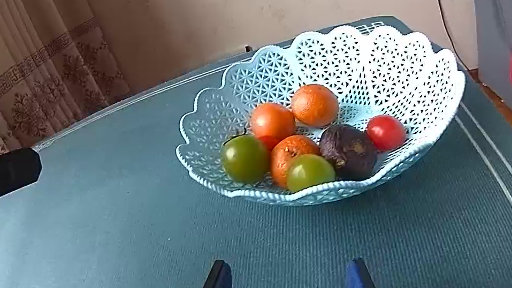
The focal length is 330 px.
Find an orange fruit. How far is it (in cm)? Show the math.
Position in the image: (313, 101)
Opposite edges: (290, 105), (338, 105)
Span in pixels = 338 - 290 = 48 px
Physical span ≈ 3.9 cm
Distance from the camera = focal length * physical span / span in pixels = 330 * 3.9 / 48 = 26.8 cm
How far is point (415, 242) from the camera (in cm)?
18.6
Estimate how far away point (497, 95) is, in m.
1.37
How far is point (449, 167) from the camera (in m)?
0.22
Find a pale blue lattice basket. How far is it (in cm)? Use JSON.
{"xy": [391, 73], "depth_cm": 27.7}
